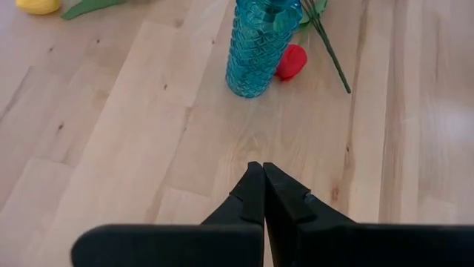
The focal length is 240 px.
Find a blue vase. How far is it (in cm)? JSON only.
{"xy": [258, 44], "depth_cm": 19.8}
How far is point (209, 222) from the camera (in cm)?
6.0
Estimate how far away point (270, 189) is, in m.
0.082
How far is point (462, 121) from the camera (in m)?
0.319
